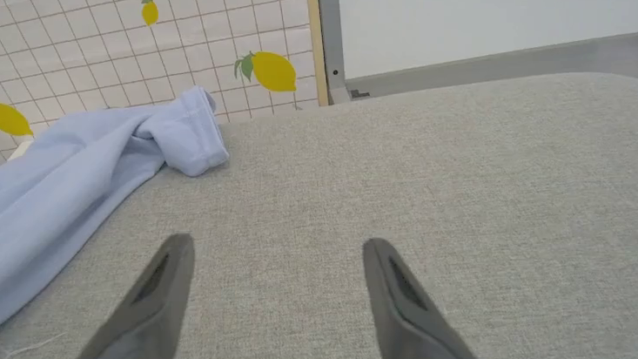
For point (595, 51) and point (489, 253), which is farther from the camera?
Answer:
point (595, 51)
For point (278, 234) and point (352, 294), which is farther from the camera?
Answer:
point (278, 234)
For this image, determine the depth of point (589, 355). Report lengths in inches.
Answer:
7.8 in
